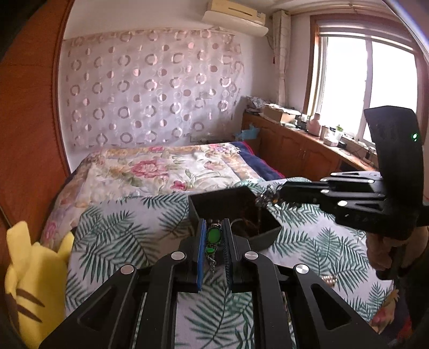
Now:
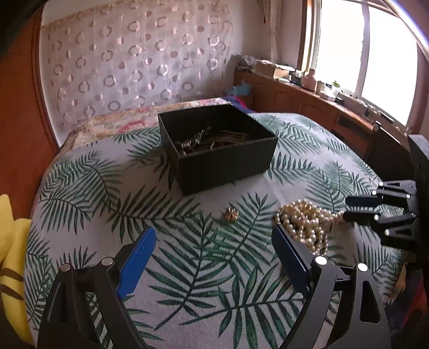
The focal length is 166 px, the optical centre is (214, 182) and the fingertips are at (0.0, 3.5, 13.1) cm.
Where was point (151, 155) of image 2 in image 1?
[180, 227]
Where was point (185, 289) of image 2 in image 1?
[214, 330]
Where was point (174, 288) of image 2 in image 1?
[206, 329]
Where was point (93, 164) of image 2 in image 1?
[127, 226]
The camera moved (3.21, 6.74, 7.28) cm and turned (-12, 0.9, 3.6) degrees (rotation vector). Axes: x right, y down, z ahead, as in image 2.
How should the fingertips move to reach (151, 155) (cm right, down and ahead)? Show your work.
In image 1: (180, 227)
Lens distortion: too large to triangulate
Estimated depth ≈ 24.2 cm
Right of the camera ≈ -9.8 cm
Down from the camera ≈ -4.2 cm
Offset = (right, down, depth) − fingertips = (-9.8, -4.2, 24.2) − (0.0, 3.5, 13.1) = (-9.8, -7.7, 11.1) cm
Between the fingers? no
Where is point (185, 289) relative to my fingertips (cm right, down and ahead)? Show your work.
In image 1: (214, 330)
Lens distortion: too large to triangulate
Estimated depth ≈ 11.6 cm
Right of the camera ≈ -2.4 cm
Down from the camera ≈ 9.0 cm
Offset = (right, down, depth) − fingertips = (-2.4, 9.0, 11.6) − (0.0, 3.5, 13.1) = (-2.4, 5.5, -1.5) cm
Between the fingers? no
